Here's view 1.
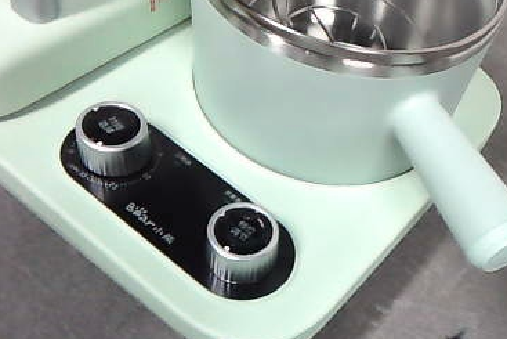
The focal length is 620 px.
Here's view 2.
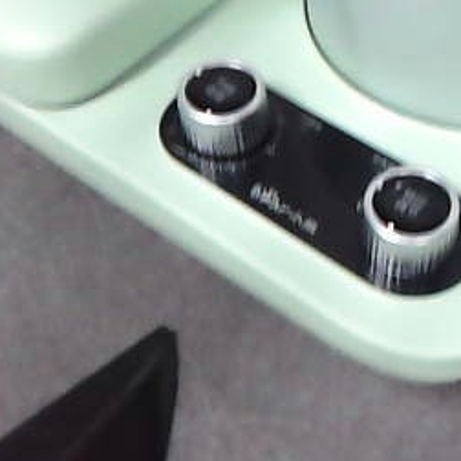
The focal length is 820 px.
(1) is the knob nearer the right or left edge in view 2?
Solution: right
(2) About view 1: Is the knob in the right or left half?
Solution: left
